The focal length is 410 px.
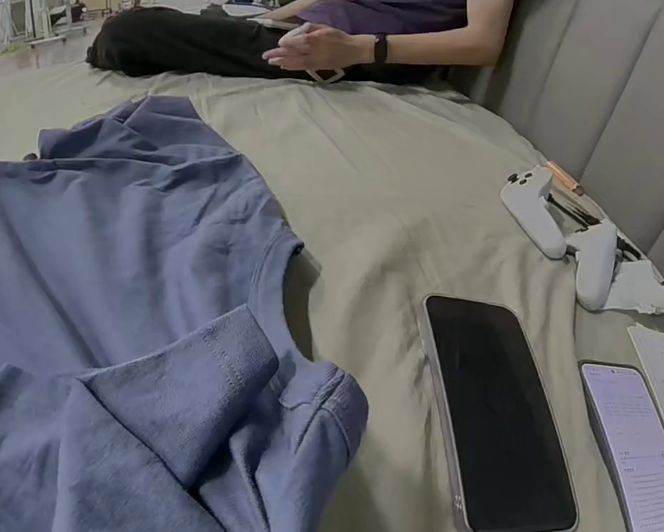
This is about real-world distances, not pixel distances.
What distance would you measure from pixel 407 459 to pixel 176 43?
0.730 m

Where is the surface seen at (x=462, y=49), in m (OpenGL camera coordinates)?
(0.232, 0.397, -0.659)

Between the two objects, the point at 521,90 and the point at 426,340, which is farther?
the point at 521,90

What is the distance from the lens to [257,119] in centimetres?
50.1

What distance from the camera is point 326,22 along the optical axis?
735 mm

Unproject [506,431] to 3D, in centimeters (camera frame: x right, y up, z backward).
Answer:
(10.2, -8.8, -20.5)

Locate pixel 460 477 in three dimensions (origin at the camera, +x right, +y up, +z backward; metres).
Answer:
(0.068, -0.102, -0.179)

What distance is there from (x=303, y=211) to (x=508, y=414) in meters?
0.222

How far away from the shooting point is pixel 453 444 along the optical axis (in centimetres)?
19.4

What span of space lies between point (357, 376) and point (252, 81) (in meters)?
0.597

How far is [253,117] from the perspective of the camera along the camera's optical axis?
0.505m

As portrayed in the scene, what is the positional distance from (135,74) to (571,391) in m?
0.781

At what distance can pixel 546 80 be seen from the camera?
60.9 cm

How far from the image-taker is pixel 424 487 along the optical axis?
0.176 m

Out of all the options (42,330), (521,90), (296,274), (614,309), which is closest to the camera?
(42,330)

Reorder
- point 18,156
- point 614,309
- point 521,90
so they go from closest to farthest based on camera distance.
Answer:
1. point 614,309
2. point 18,156
3. point 521,90

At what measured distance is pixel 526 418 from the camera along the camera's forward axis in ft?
0.706

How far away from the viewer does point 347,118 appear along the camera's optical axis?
1.810 feet

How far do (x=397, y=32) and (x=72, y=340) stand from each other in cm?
75.7

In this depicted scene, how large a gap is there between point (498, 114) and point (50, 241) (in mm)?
756

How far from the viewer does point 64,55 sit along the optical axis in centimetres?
336.5

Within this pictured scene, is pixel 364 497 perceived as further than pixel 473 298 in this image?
No

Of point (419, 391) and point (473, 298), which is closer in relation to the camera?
point (419, 391)
